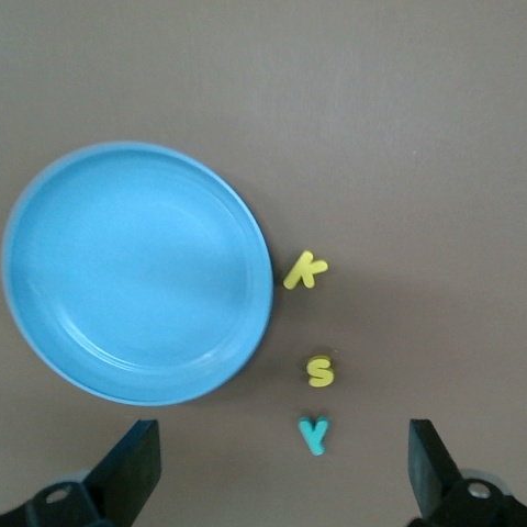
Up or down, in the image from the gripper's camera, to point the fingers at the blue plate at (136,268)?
up

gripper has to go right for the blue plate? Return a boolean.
false

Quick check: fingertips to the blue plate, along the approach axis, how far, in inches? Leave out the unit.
6.9

